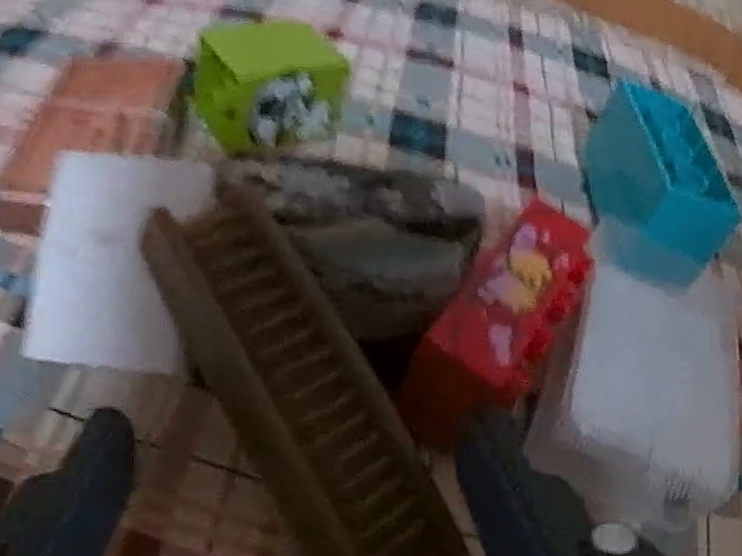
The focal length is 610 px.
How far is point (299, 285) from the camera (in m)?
0.117
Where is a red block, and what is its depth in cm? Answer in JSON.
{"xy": [501, 320], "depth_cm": 12.2}
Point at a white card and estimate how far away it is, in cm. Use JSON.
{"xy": [112, 271], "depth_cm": 12.2}
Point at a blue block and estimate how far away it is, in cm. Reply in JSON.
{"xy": [661, 181], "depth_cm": 15.3}
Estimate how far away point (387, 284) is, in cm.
12.7
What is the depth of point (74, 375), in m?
0.135
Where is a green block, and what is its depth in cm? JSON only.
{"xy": [272, 81], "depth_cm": 17.4}
